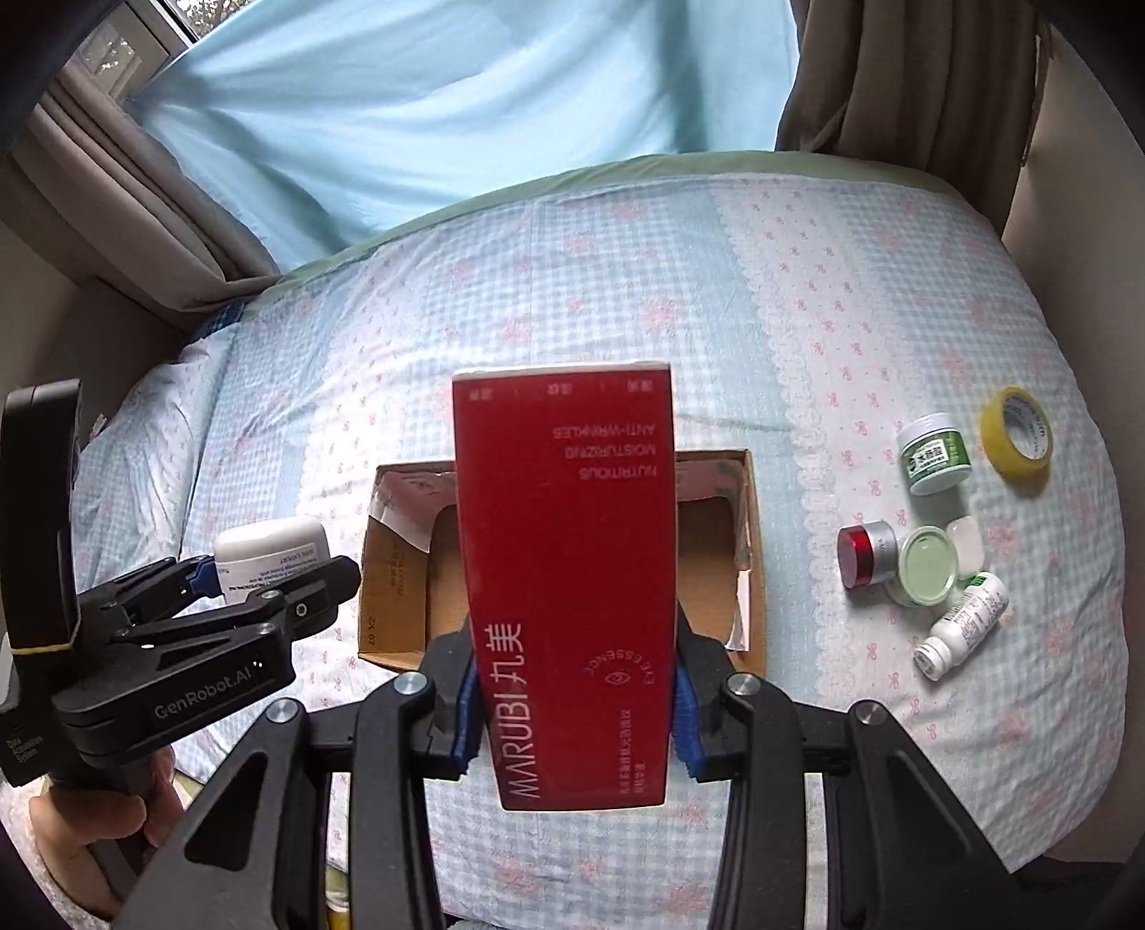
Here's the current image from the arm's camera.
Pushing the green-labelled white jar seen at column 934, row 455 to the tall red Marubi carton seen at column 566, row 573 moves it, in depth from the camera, closer
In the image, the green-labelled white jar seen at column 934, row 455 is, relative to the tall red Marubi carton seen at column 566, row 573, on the right.
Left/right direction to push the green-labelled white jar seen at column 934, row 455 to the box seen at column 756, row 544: left.
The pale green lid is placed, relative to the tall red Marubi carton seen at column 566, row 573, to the right in this shot.
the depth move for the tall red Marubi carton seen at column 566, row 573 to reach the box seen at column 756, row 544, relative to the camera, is farther
